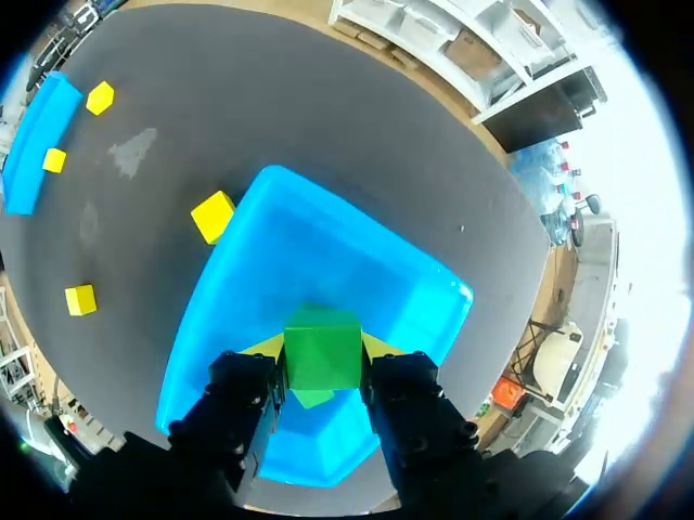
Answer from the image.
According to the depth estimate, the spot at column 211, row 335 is 17 centimetres from the camera.
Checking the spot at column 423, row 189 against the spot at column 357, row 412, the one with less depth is the spot at column 357, row 412.
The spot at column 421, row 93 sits 21 centimetres from the camera.
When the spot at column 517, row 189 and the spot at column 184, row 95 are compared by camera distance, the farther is the spot at column 517, row 189.
